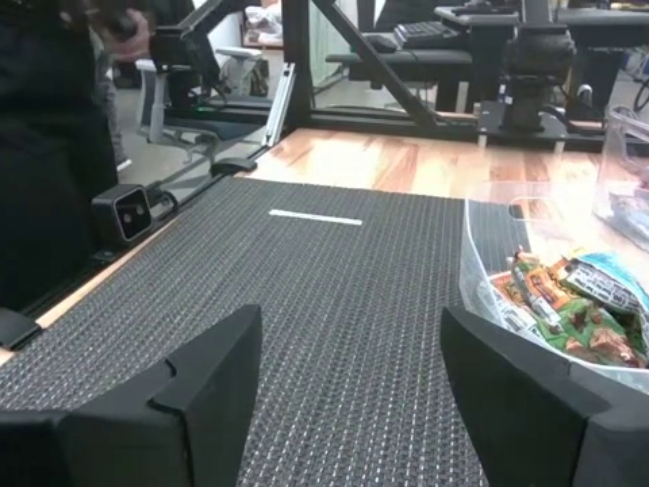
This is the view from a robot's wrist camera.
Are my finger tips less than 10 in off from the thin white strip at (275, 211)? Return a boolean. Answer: false
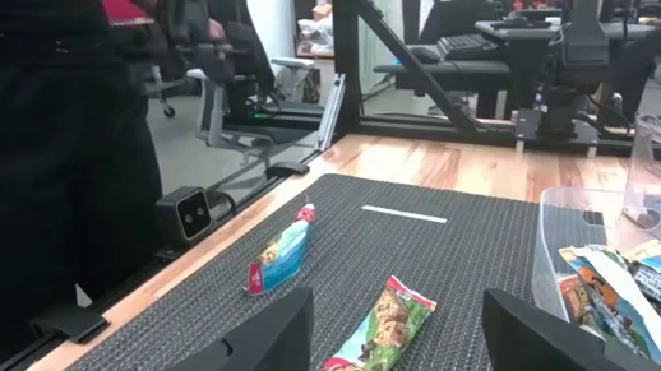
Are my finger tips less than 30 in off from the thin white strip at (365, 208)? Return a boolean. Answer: true
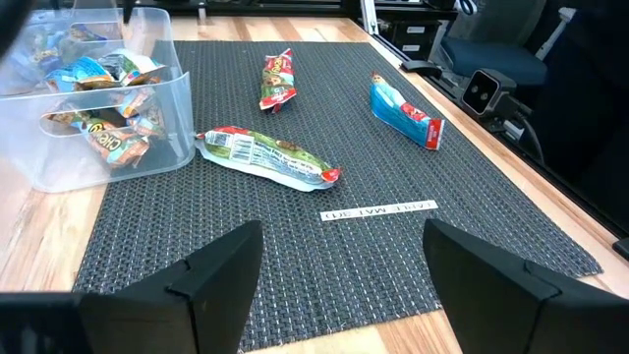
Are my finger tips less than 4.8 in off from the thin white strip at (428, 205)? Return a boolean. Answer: false
